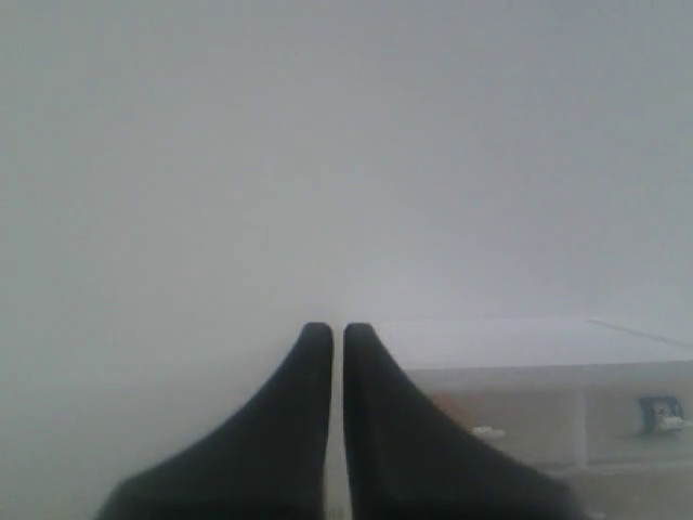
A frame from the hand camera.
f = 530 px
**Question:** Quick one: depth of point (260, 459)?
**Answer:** about 6.3 centimeters

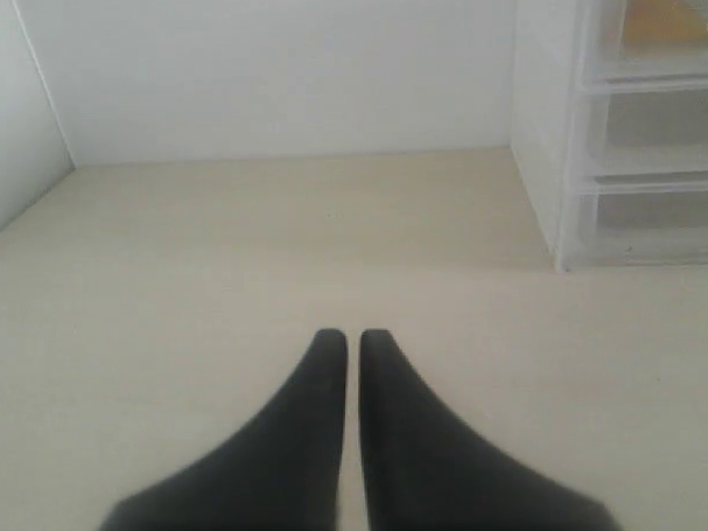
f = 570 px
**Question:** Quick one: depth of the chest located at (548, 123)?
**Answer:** about 44.8 centimeters

